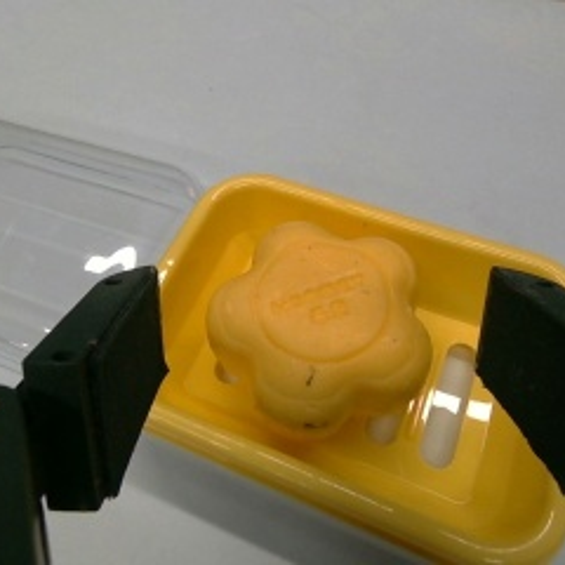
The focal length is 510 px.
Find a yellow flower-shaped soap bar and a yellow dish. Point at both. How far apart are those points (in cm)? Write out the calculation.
Yellow flower-shaped soap bar: pixel (316, 333), depth ≈ 13.5 cm
Yellow dish: pixel (476, 512), depth ≈ 14.2 cm
Difference in the image plane ≈ 6.8 cm
Depth difference = 14.2 − 13.5 = 0.7 cm
Straight-line distance = √(difference in the image plane² + depth difference²) = √(6.8² + 0.7²) = 6.8 cm
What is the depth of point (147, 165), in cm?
23.1
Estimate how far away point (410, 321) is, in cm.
13.8
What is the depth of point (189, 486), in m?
0.161
